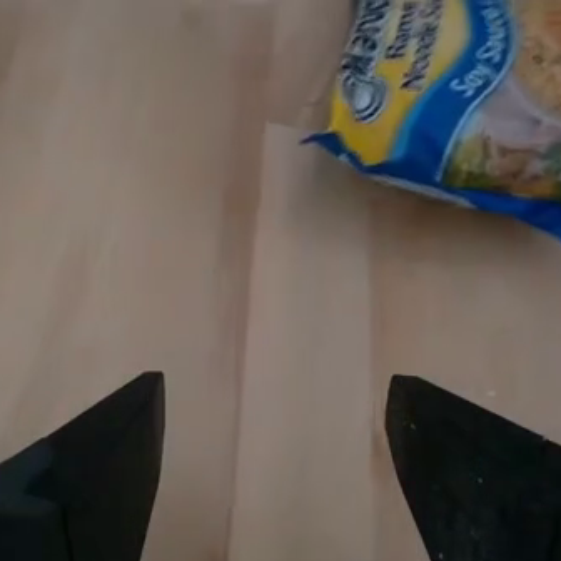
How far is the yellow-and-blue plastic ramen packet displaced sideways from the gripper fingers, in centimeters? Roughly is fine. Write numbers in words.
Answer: Right: eight centimetres
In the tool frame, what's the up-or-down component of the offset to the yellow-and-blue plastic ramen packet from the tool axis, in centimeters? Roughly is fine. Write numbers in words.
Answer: Up: five centimetres
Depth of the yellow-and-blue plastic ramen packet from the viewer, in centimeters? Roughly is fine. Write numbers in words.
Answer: Twenty-one centimetres
